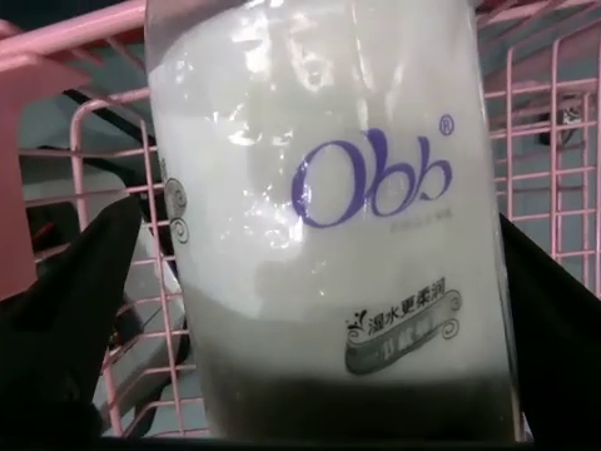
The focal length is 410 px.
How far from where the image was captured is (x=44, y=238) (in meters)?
0.637

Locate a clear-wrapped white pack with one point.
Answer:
[327,251]

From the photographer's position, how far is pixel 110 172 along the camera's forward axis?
0.596 m

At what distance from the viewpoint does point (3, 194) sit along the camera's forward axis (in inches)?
5.02

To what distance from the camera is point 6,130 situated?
5.22 inches

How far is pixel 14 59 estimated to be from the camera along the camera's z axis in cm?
11.8

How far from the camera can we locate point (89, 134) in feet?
2.518

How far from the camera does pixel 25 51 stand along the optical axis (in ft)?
0.389
